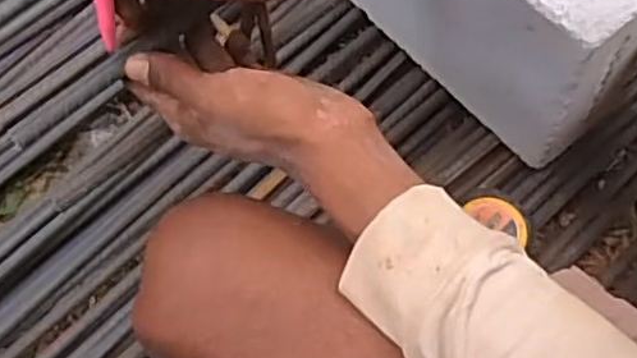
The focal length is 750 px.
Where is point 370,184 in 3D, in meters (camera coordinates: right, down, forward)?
(0.026, 0.002, 0.368)

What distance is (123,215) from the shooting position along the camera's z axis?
704 mm

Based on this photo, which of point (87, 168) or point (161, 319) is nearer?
point (161, 319)

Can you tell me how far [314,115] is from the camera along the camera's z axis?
375 millimetres

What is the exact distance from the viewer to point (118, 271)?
0.691m

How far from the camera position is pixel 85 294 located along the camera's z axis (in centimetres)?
68.5

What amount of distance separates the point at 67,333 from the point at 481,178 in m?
0.390

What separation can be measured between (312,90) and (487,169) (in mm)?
334

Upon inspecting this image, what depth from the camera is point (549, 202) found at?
0.678 meters

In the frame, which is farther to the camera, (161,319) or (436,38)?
(436,38)

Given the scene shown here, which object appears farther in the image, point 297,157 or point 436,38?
point 436,38

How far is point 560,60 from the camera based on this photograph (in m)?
0.522

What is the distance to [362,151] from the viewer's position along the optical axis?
1.231 ft

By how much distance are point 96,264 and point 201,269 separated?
0.338 metres

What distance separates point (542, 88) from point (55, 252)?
46.2 cm

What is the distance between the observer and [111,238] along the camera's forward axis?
69.9cm

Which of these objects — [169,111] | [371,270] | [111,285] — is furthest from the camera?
[111,285]

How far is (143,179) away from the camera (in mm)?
709

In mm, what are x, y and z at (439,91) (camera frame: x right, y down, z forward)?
(117, -85, 721)

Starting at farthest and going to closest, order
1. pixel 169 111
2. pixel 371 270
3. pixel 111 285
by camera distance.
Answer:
1. pixel 111 285
2. pixel 169 111
3. pixel 371 270

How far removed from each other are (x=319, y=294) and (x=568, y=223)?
1.303 ft

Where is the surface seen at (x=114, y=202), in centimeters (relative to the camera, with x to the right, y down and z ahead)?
(-19.1, 2.1, 71.2)

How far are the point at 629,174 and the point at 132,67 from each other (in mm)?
505
